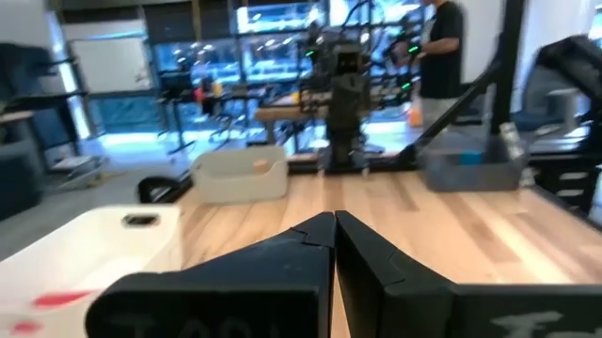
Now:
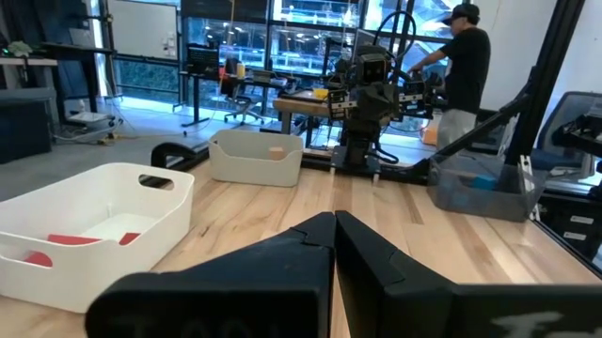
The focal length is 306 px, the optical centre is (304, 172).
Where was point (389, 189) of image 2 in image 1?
[380, 181]
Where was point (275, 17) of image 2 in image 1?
[242, 30]
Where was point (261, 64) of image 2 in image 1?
[237, 78]
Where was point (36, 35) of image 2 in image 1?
[5, 90]
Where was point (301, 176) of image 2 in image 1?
[290, 184]
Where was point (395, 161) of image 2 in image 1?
[381, 151]
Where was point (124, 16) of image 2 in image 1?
[92, 55]
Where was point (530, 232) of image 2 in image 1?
[525, 199]
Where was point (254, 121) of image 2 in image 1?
[239, 135]
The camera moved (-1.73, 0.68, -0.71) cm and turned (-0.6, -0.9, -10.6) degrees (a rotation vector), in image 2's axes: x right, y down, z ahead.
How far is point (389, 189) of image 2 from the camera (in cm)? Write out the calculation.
Same point in image 1: (380, 181)
Lens distortion: small
With the camera's turn undone = (380, 181) rotated by (0.6, 0.9, 10.6) degrees = (382, 192)
Shift in x = 382 − 389 = -7 px, too small to triangulate
Depth ≈ 69.5 cm
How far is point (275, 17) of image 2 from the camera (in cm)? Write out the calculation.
Same point in image 1: (242, 30)
Lens distortion: small
With the camera's turn undone = (242, 30) rotated by (0.6, 0.9, 10.6) degrees = (274, 18)
Shift in x = 274 − 275 = -1 px, too small to triangulate
Depth ≈ 369.4 cm
